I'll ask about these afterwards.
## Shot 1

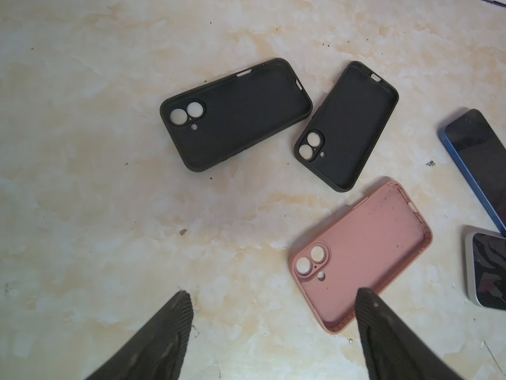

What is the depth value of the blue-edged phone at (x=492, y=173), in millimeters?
~237 mm
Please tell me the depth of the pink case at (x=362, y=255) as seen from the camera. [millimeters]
~214 mm
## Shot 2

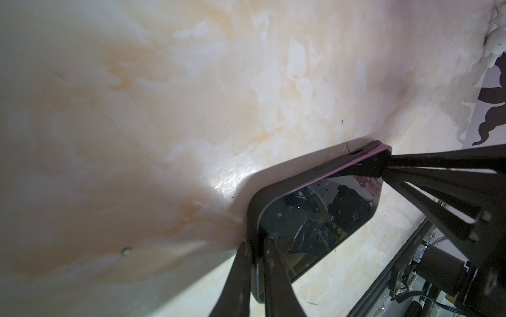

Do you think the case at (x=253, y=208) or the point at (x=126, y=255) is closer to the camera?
the point at (x=126, y=255)
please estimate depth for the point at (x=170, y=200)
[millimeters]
~73 mm
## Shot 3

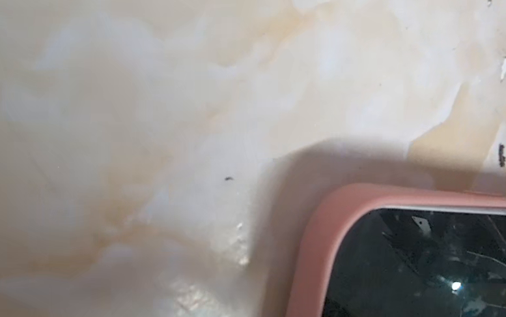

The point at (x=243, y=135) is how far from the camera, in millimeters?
~90 mm
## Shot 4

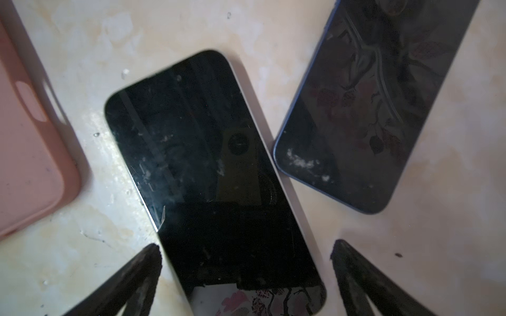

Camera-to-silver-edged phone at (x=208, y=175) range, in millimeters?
~97 mm
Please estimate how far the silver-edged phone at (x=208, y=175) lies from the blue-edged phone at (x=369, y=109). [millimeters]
~98 mm
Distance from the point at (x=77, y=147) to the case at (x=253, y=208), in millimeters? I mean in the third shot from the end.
~72 mm
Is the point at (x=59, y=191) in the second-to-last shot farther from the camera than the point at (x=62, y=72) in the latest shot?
no
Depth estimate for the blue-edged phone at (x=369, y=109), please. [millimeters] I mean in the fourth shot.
~101 mm
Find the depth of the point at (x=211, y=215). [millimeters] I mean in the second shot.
~85 mm
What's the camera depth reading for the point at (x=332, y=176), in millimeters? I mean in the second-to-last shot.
~101 mm
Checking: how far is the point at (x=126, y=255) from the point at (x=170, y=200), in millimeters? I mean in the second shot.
~24 mm
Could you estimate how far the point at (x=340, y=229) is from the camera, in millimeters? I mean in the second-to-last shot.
~87 mm
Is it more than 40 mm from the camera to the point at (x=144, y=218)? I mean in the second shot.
yes
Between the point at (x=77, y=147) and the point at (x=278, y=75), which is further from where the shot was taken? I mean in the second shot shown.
the point at (x=278, y=75)
